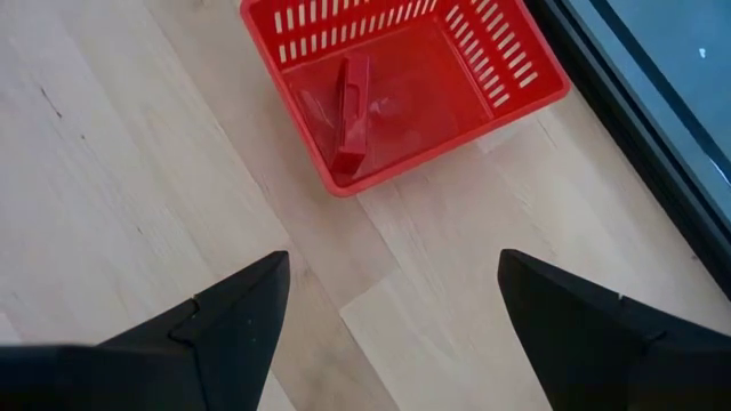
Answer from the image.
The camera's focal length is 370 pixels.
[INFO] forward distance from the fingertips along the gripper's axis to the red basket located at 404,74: 17 centimeters
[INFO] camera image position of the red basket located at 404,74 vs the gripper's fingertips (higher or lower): higher
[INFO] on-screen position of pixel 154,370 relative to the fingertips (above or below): below
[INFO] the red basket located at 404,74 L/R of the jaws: right
